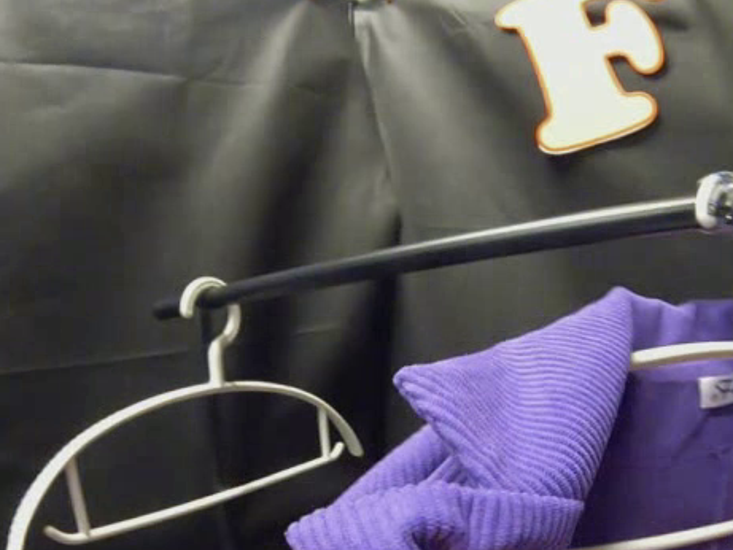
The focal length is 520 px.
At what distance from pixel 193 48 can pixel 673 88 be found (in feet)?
2.019

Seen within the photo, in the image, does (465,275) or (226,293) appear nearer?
(226,293)

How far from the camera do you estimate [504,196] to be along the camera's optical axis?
684 millimetres

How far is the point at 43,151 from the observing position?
43.0 centimetres

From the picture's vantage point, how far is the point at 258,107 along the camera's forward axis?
0.646 m

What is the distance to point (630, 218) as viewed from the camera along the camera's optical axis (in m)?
0.219

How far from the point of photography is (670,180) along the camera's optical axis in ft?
1.695

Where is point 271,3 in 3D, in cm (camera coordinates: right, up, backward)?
(-16.3, 52.7, -73.9)

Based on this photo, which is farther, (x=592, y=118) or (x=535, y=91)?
(x=535, y=91)

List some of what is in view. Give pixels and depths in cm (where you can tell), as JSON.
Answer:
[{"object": "black cloth wall", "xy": [10, 202], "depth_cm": 39.4}, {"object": "black rail", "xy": [487, 240], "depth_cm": 25.7}, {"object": "empty white hanger", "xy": [177, 441]}, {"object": "purple ribbed cardigan", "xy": [630, 488]}]

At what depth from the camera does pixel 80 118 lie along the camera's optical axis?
468 millimetres

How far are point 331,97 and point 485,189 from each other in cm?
29.0

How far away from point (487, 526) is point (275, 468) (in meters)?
0.494

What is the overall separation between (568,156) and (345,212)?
12.29 inches

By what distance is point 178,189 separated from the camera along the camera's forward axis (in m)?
0.531

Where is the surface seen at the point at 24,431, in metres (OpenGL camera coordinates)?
(-0.305, -0.143, -0.354)

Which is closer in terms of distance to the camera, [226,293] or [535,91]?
[226,293]

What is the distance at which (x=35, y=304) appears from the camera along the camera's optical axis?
391mm
